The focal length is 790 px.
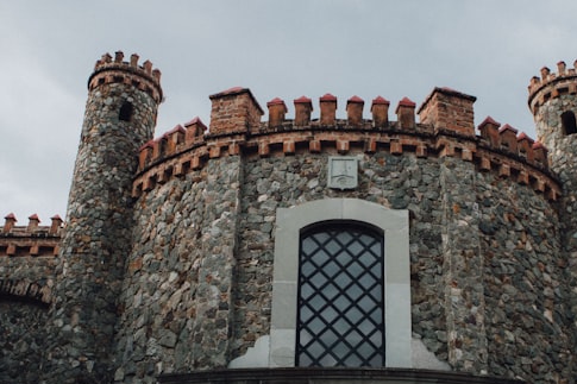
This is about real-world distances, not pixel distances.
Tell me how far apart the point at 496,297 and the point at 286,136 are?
4259 mm

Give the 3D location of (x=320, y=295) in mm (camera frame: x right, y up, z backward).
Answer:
(491, -1573, -11919)

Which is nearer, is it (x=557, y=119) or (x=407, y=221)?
(x=407, y=221)

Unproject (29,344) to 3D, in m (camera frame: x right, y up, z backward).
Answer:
(-5.34, -3.15, -16.47)

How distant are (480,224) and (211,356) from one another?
15.3 ft

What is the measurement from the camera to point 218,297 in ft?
38.6

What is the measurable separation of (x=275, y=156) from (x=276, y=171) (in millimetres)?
314

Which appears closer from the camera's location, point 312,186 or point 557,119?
point 312,186

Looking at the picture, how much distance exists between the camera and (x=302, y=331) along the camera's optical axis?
458 inches

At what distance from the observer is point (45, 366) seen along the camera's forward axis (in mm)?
13125

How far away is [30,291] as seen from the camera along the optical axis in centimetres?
1672

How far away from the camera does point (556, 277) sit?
13.2m

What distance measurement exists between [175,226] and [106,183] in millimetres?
2199

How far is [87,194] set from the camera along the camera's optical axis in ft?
48.2

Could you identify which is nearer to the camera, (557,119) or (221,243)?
(221,243)

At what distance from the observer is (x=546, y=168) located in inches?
555

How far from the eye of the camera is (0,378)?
16131 millimetres

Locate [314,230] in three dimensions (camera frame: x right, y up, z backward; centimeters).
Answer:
(42, -61, -1247)

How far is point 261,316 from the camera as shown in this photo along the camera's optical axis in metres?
11.6

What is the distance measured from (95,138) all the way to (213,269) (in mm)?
4769

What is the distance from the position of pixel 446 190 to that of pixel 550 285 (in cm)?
250
